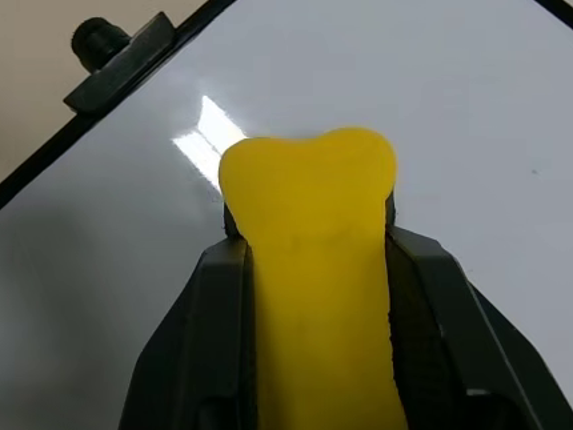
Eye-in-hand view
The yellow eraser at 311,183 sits 9.8 cm from the camera.
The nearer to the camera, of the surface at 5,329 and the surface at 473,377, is the surface at 473,377.
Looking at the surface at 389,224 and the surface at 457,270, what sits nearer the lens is the surface at 457,270.
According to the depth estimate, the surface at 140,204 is 11.0 cm from the camera.
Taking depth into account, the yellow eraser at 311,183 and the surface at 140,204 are 3.7 cm apart.
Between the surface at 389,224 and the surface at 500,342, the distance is 3.8 cm.
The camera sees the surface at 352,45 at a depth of 11.8 cm.
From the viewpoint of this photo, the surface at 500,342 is 6.9 cm away.
